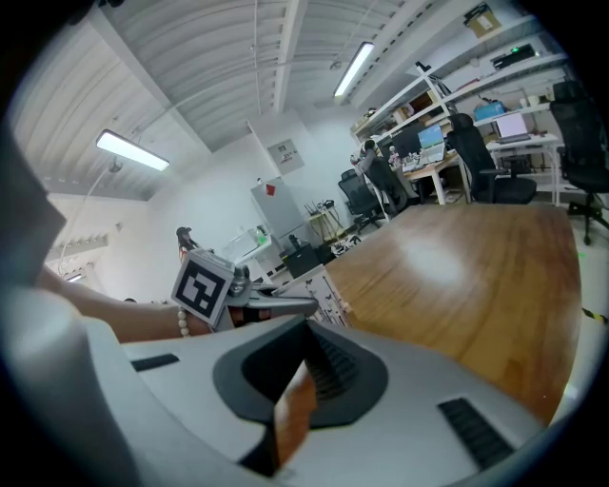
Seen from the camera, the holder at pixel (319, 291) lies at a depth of 0.21 meters.
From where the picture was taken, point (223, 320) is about 0.15 meters away.
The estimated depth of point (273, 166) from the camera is 2.36 meters.
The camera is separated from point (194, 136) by 1.58 meters.
